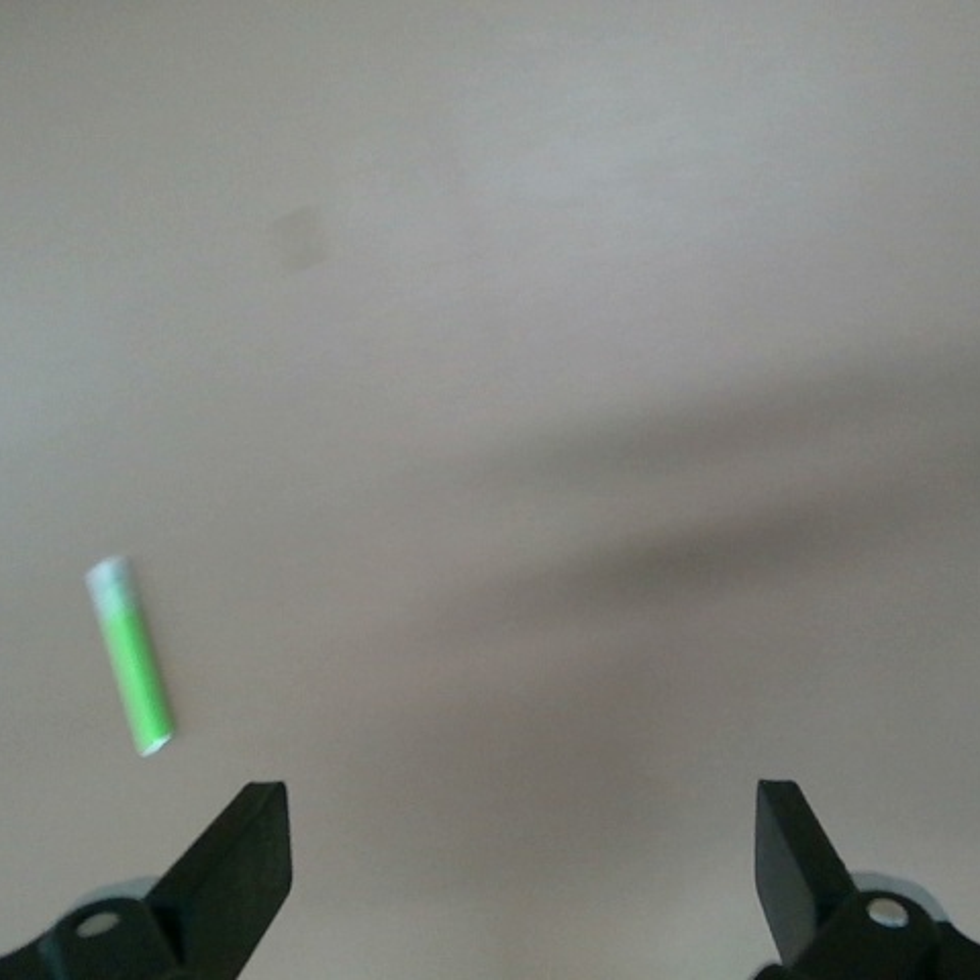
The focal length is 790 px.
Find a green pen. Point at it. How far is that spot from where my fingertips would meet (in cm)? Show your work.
Where the fingertips would meet: at (524, 798), depth ≈ 16.4 cm
Green pen: at (129, 656), depth ≈ 51.9 cm
Ahead = object depth - fingertip depth = 51.9 - 16.4 = 35.5 cm
Right of the fingertips ≈ -28.3 cm
Down from the fingertips ≈ 4.2 cm
Distance = √(ahead² + right² + down²) = √(35.5² + (-28.3)² + 4.2²) = 45.6 cm
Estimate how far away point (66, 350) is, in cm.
46.9
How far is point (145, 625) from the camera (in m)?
0.519
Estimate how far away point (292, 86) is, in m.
0.415
